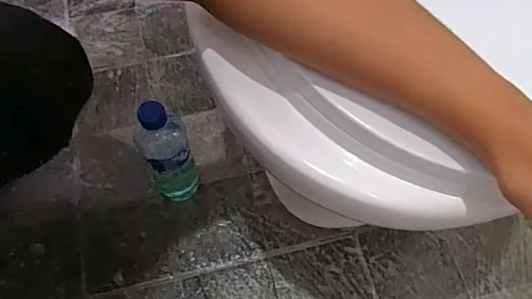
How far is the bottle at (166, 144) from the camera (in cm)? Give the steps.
Endpoints: (143, 101), (188, 199)
Real span ≈ 14.7 cm
Span in the image = √((188 − 143)² + (199 − 101)²) = 108 px
Focal length ≈ 440 px
Depth = focal length × real span ÷ span in the image = 440 × 14.7 ÷ 108 = 59.9 cm
